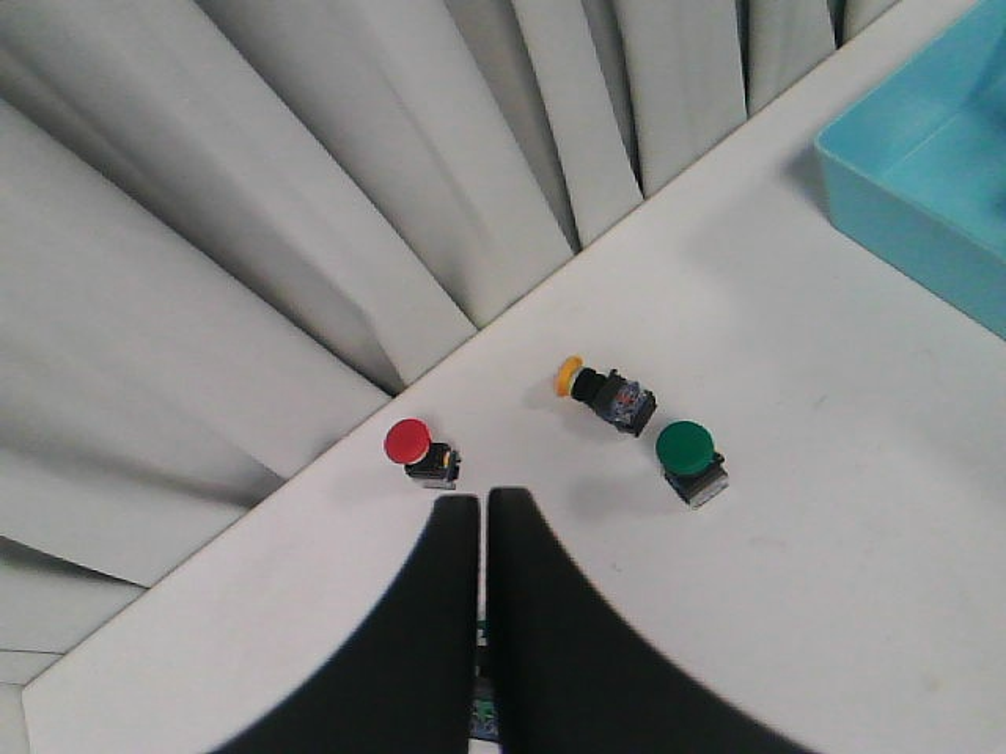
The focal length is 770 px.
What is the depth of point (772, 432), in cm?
59.3
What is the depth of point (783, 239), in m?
0.671
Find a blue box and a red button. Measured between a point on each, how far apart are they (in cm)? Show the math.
Blue box: at (914, 157), depth ≈ 65.4 cm
Red button: at (406, 443), depth ≈ 61.7 cm
Difference in the image plane ≈ 48.5 cm
Depth difference = 65.4 - 61.7 = 3.7 cm
Total distance = √(difference in the image plane² + depth difference²) = √(48.5² + 3.7²) = 48.6 cm
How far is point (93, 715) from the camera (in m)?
0.695
